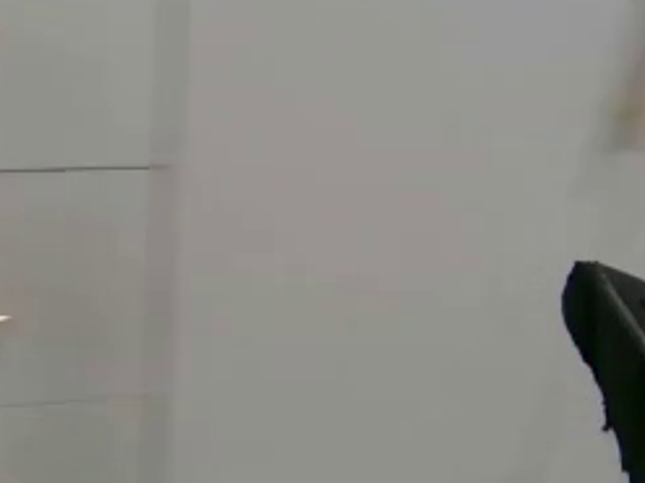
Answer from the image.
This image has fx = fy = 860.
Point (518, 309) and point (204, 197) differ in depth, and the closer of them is point (204, 197).
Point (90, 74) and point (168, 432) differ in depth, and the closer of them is point (90, 74).
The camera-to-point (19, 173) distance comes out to 26 inches.
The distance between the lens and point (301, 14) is 27 inches.
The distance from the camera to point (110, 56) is 25 inches.
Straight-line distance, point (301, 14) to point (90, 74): 7 inches.
